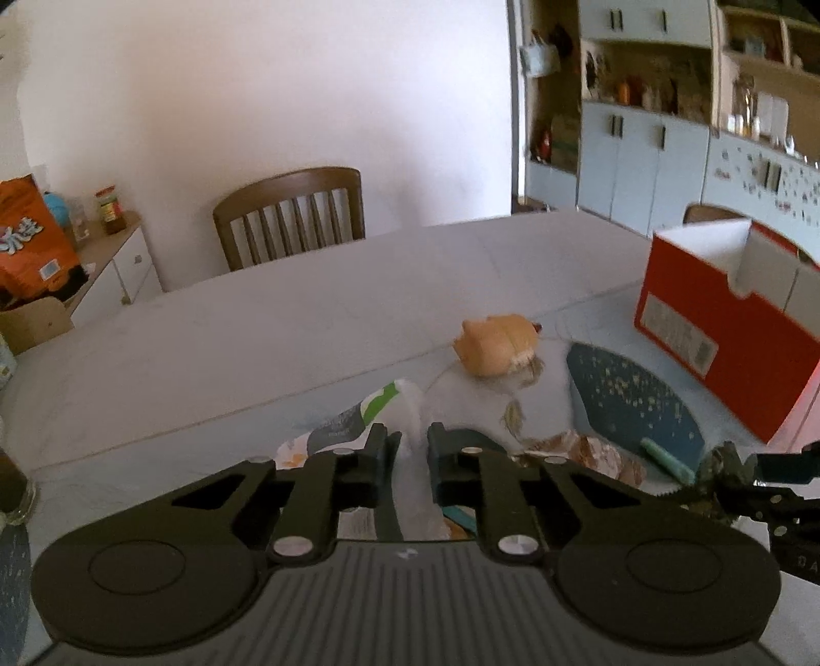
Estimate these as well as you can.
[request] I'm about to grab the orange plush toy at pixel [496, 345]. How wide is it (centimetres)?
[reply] 5cm
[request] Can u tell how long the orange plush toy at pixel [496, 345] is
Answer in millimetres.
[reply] 72mm
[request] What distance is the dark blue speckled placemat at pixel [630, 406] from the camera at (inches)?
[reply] 11in
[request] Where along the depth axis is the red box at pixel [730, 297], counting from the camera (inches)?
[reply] 9in
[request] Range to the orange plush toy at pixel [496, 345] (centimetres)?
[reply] 30cm
